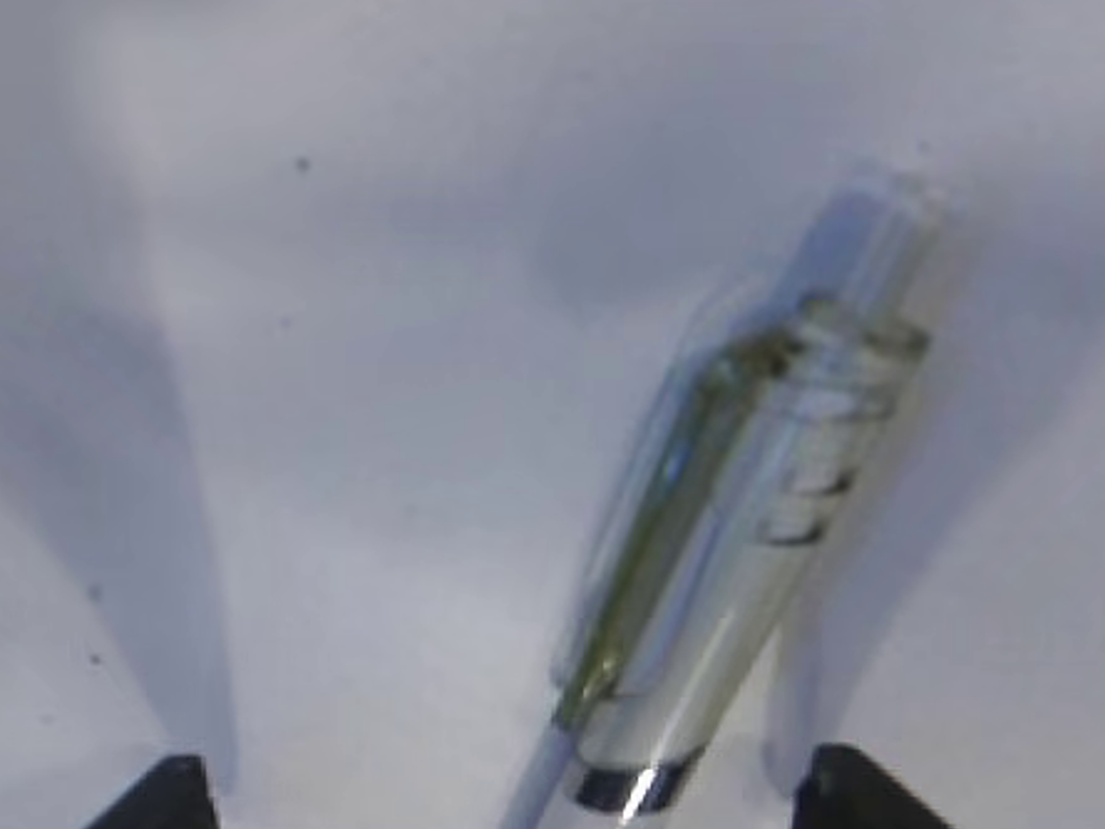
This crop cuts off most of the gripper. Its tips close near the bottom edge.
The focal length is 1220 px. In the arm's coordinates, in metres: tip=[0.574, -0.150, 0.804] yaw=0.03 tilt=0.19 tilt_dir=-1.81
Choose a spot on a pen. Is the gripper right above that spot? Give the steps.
Pen: pixel (766, 423)
Where the gripper would land: (498, 746)
Error right in the image ~ 0.022 m
Error up in the image ~ 0.040 m
Image right, in the arm's axes = (cos(yaw), sin(yaw)) = (cos(0.03), sin(0.03)) = (1.000, 0.030)
Image up, in the arm's axes = (-sin(yaw), cos(yaw)) = (-0.030, 1.000)
Move = error right * image right + error up * image up = 0.022 * (1.000, 0.030) + 0.040 * (-0.030, 1.000) = (0.021, 0.041) m
Goal = tip + move = (0.574, -0.150) + (0.021, 0.041) = (0.595, -0.109) m
Length of the move = sqrt(0.021**2 + 0.041**2) = 0.046 m
Lined up (within 0.02 m)? 0.046 >= 0.02, so no
